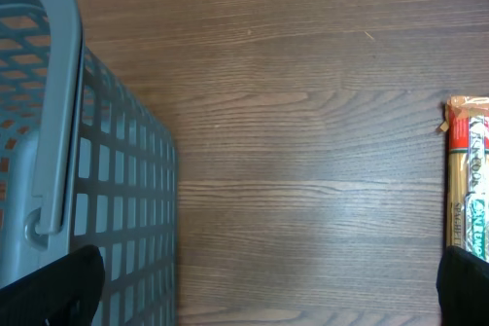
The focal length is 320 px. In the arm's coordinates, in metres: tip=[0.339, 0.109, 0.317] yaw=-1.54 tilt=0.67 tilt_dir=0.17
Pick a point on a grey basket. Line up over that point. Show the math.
Grey basket: at (64, 152)
Going straight down, the gripper lands at: (292, 228)
Offset right in the image ≈ -0.106 m
Offset up in the image ≈ 0.044 m
Image right, in the arm's axes = (cos(yaw), sin(yaw)) = (cos(-1.54), sin(-1.54)) = (0.031, -1.000)
Image up, in the arm's axes = (-sin(yaw), cos(yaw)) = (1.000, 0.031)
Move = offset right · image right + offset up · image up = -0.106 · (0.031, -1.000) + 0.044 · (1.000, 0.031) = (0.041, 0.107) m
Goal = tip + move = (0.339, 0.109) + (0.041, 0.107) = (0.380, 0.216) m
Length of the move = √(0.041² + 0.107²) = 0.115 m
Lined up already (within 0.02 m)? 0.115 ≥ 0.02, so no
